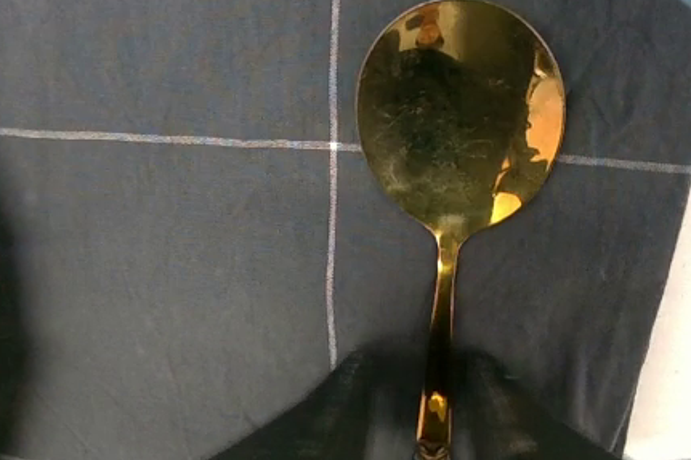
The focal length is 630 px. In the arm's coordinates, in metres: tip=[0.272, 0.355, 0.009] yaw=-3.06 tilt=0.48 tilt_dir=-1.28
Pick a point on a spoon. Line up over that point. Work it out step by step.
Spoon: pixel (462, 87)
Going straight down, the gripper lands at: (419, 366)
Gap right in the image ≈ 0.009 m
Gap up in the image ≈ 0.063 m
Image right, in the arm's axes = (cos(yaw), sin(yaw)) = (cos(-3.06), sin(-3.06)) = (-0.997, -0.082)
Image up, in the arm's axes = (-sin(yaw), cos(yaw)) = (0.082, -0.997)
Move = gap right × image right + gap up × image up = 0.009 × (-0.997, -0.082) + 0.063 × (0.082, -0.997) = (-0.004, -0.064) m
Goal = tip + move = (0.272, 0.355) + (-0.004, -0.064) = (0.268, 0.291) m
Length of the move = √((-0.004)² + (-0.064)²) = 0.064 m
Lined up before the move (within 0.02 m)? 0.064 ≥ 0.02, so no
